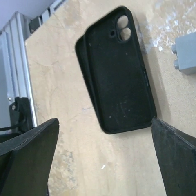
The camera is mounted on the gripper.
Query: How long would the black phone case @ (120, 73) be if I held it up to a ruler (meters)? Just the number.
Result: 0.157
Query: Is the aluminium rail @ (16, 53) or the black phone case @ (120, 73) the nearer one?
Result: black phone case
